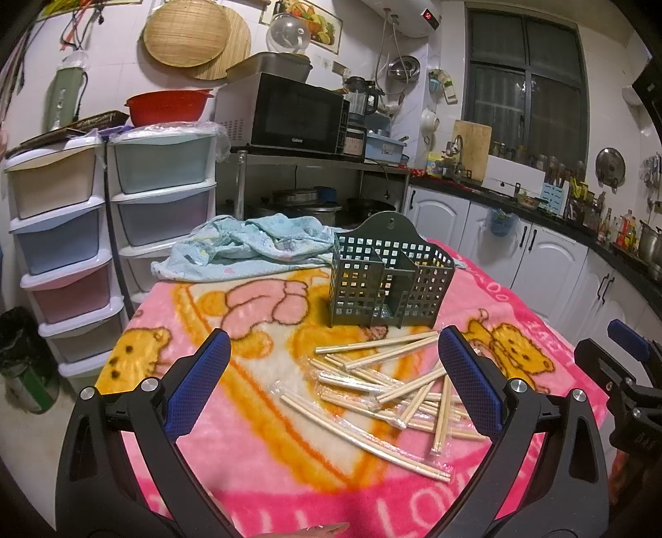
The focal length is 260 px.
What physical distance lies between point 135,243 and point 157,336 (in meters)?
0.493

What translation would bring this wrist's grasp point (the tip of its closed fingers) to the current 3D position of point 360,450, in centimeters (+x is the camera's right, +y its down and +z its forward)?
(2.8, 14.1, 6.2)

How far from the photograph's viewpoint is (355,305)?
360 millimetres

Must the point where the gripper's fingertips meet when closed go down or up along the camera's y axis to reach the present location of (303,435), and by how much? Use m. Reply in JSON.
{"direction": "down", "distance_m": 0.130}

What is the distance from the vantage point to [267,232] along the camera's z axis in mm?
596

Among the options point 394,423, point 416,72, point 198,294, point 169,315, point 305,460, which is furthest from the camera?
point 416,72

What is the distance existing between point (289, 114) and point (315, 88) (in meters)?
0.155

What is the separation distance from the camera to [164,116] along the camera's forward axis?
0.515 m

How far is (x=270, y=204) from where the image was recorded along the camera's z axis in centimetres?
112.6

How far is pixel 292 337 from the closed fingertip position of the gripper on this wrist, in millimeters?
219

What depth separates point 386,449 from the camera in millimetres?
191

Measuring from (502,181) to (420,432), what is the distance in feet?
6.588

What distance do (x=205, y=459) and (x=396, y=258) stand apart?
14.99 inches

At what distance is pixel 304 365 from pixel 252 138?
2.292 feet

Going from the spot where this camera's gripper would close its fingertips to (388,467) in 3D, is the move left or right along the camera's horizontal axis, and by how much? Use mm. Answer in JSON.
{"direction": "right", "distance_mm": 53}

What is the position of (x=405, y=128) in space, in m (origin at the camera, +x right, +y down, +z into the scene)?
(0.572, -1.034, 1.712)

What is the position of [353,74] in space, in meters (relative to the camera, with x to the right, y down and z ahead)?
(0.149, -1.238, 1.339)

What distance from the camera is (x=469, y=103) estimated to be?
1.641 meters

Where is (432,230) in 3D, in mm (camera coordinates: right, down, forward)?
(653, -213, 1543)

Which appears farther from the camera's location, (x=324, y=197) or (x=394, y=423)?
(x=324, y=197)

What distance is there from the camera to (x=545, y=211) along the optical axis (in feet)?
4.184

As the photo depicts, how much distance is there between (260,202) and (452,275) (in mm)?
993

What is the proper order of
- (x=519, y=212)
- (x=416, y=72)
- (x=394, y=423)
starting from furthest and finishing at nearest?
(x=416, y=72), (x=519, y=212), (x=394, y=423)

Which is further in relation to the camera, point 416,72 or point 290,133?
point 416,72

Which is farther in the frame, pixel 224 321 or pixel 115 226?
pixel 115 226

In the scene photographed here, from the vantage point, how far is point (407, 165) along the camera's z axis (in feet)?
5.825

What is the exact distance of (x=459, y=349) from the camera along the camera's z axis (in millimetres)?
91
